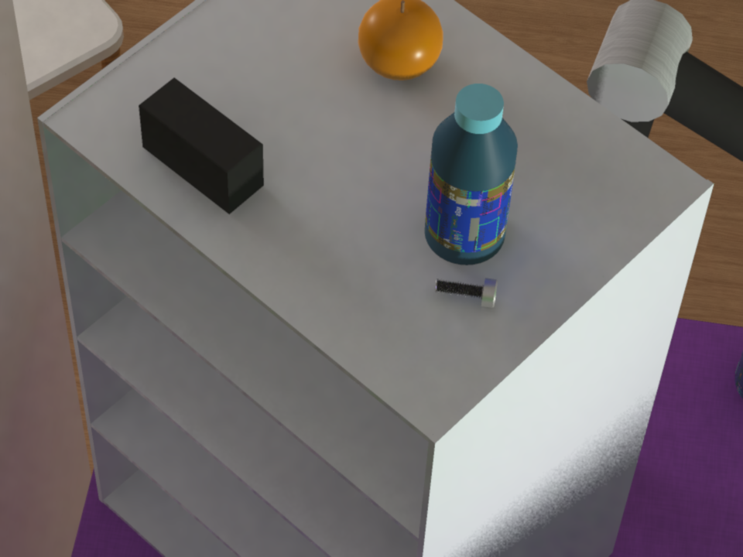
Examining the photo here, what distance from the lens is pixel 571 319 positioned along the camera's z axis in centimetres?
139.3

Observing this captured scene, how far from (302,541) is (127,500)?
241mm

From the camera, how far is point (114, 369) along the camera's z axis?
1.681m

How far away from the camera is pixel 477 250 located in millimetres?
1397

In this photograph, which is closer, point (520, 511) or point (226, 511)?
point (520, 511)

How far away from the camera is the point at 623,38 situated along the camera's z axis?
1.506m

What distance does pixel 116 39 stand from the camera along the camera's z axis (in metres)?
2.846

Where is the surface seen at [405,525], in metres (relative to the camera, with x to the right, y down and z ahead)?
(0.024, 0.171, 1.454)

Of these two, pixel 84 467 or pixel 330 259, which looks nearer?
pixel 330 259

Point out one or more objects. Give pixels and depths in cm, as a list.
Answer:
- bolt (471,290): 138.4 cm
- bottle (470,179): 133.1 cm

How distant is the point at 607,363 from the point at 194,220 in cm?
32.4

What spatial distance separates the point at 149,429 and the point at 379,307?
47.8 cm

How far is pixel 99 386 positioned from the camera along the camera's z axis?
5.845ft

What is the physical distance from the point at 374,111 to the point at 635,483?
619 mm

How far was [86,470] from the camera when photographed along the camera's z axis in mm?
2509

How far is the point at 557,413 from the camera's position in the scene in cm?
150.3

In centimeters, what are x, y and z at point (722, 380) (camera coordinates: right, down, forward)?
(33.8, 9.8, 202.6)

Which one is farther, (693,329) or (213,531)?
(693,329)
